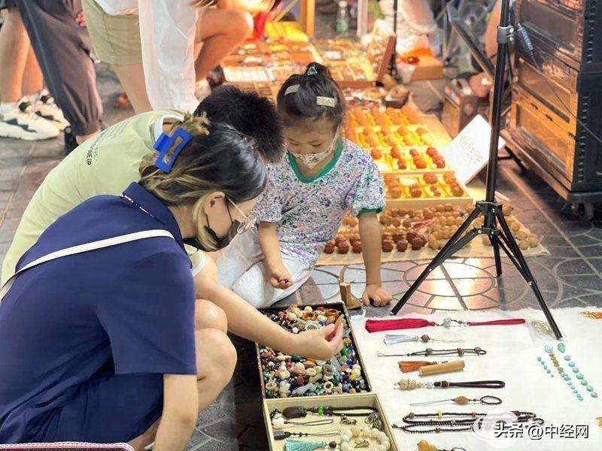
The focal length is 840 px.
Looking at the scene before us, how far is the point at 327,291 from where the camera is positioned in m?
3.29

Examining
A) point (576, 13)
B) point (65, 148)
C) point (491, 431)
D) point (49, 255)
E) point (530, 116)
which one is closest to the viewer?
point (49, 255)

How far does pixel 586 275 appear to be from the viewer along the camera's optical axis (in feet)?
10.9

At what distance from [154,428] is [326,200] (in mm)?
1323

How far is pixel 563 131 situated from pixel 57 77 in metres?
2.46

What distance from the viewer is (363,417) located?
2395 mm

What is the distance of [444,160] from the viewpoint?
14.0 ft

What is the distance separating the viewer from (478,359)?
2.76 meters

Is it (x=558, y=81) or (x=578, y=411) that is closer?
(x=578, y=411)

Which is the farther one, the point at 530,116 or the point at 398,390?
the point at 530,116

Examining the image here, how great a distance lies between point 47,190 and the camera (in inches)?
90.0

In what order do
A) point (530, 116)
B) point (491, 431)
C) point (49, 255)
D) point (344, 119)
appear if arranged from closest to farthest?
point (49, 255), point (491, 431), point (344, 119), point (530, 116)

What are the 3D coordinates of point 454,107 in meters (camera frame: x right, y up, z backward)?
(0.87, 0.67, -4.73)

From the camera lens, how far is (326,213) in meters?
3.16

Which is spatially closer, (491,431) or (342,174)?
(491,431)

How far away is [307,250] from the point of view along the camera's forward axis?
322 centimetres

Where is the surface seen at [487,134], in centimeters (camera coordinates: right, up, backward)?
(93, 45, -414)

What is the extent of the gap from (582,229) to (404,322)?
1.20m

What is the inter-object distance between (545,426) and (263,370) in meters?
0.85

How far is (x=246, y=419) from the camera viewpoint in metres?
2.55

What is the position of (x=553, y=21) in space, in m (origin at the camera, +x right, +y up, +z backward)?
(1.10, 0.89, -3.63)

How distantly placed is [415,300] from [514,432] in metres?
0.86

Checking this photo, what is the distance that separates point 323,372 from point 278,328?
0.35 metres
